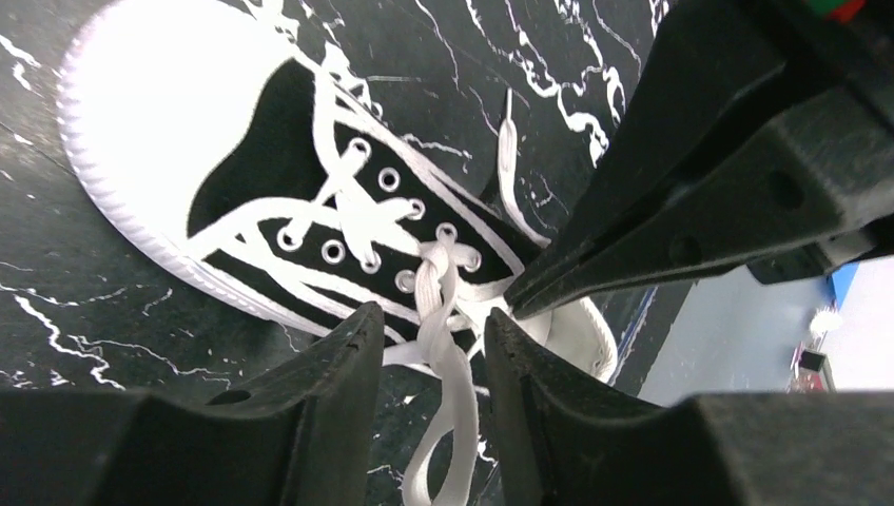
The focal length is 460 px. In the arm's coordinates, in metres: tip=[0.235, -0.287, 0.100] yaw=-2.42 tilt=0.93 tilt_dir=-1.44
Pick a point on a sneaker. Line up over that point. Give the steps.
Sneaker: at (244, 168)
Going straight down, the gripper lands at: (415, 305)
Offset right in the image ≈ -0.045 m
Offset up in the image ≈ 0.047 m
Image right, in the arm's axes = (cos(yaw), sin(yaw)) = (cos(-2.42), sin(-2.42)) = (-0.751, -0.661)
Image up, in the arm's axes = (-sin(yaw), cos(yaw)) = (0.661, -0.751)
Move = offset right × image right + offset up × image up = -0.045 × (-0.751, -0.661) + 0.047 × (0.661, -0.751) = (0.065, -0.006) m
Goal = tip + move = (0.235, -0.287) + (0.065, -0.006) = (0.300, -0.293) m
Length of the move = √(0.065² + (-0.006)²) = 0.065 m
Lined up before moving (within 0.02 m)? 0.065 ≥ 0.02, so no
